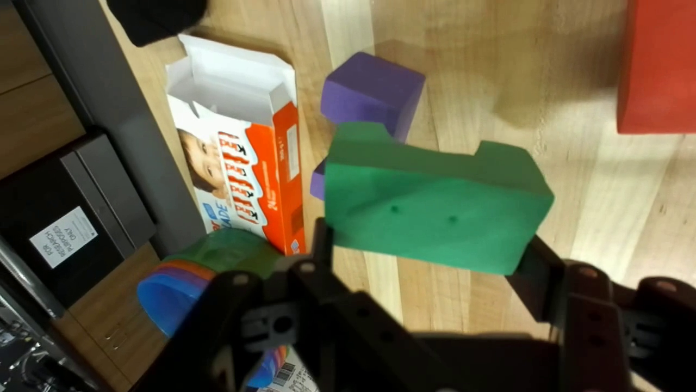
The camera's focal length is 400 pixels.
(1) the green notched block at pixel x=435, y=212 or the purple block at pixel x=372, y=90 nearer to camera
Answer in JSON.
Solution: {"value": "green notched block"}
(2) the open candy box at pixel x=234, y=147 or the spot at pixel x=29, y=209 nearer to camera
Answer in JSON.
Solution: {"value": "open candy box at pixel x=234, y=147"}
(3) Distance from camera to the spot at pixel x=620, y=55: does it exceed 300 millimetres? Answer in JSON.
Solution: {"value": false}
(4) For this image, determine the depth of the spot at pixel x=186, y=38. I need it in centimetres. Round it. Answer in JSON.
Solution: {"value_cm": 25}
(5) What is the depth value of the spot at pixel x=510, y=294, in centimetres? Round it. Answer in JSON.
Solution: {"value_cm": 26}
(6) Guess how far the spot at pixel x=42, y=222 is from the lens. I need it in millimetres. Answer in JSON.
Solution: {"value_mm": 2020}
